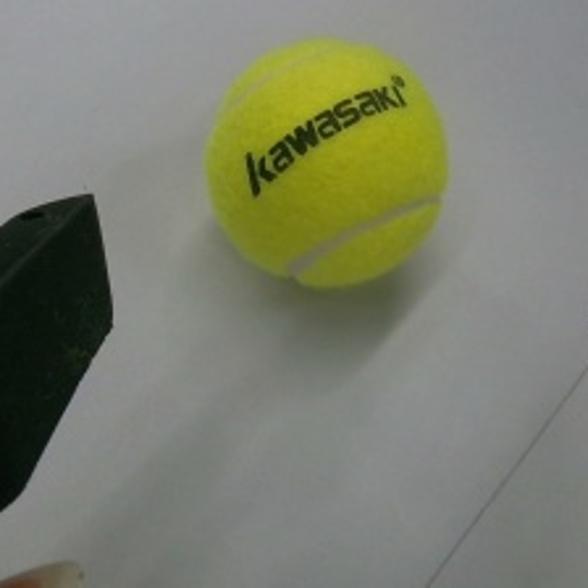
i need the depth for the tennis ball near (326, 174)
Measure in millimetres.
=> The depth is 129 mm.
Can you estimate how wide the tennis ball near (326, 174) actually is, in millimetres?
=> Approximately 59 mm.
